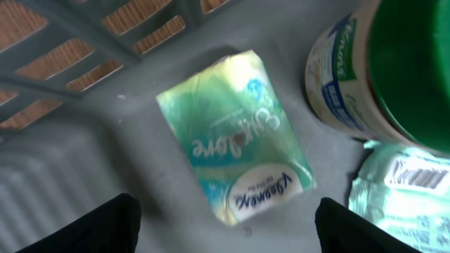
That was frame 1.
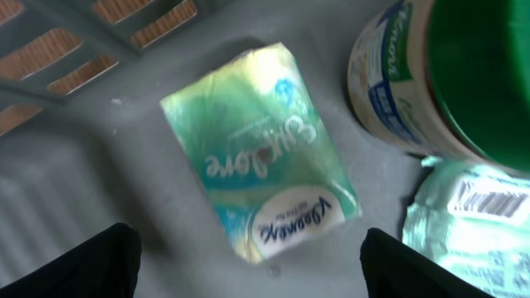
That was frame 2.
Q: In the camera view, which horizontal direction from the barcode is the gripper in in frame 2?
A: Left.
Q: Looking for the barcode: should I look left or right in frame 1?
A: Right.
